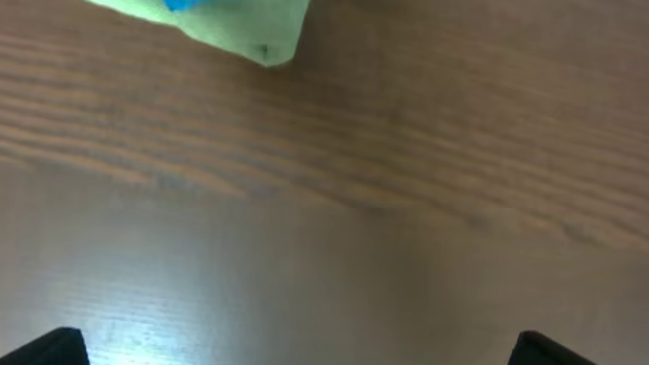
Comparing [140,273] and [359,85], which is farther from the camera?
[359,85]

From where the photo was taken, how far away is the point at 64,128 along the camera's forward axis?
0.28 m

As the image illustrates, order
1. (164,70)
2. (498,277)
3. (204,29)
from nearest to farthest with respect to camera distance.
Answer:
(204,29) < (164,70) < (498,277)

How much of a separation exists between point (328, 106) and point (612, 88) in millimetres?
226

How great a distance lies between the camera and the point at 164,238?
11.60 inches

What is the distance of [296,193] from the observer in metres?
0.31

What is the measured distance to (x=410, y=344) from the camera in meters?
0.33

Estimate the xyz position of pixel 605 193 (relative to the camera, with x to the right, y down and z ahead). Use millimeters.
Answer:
(216, 8, 368)

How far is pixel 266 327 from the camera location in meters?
0.31

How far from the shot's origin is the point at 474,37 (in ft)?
1.13

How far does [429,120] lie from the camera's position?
13.21 inches

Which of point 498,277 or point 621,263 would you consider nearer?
point 498,277

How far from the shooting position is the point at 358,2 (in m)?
0.33

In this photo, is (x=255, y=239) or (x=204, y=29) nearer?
(x=204, y=29)

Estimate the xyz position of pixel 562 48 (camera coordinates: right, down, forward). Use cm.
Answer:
(17.9, -10.1, 36.0)

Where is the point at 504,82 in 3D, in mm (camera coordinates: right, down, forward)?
(131, -73, 349)

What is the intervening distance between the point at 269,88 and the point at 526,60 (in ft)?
0.64

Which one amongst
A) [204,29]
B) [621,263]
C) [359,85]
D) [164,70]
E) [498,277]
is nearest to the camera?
[204,29]

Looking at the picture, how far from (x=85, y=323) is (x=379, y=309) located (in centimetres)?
19.8

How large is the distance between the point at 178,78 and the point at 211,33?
41 millimetres

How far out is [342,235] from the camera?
0.32m

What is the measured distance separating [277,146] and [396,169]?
0.281 feet

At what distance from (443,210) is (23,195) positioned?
28.2cm
